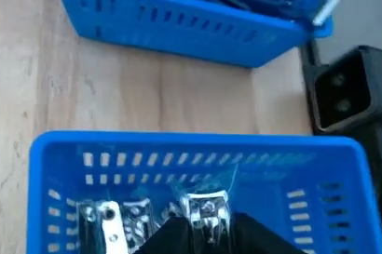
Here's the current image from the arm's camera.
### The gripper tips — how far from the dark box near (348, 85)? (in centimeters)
14.3 cm

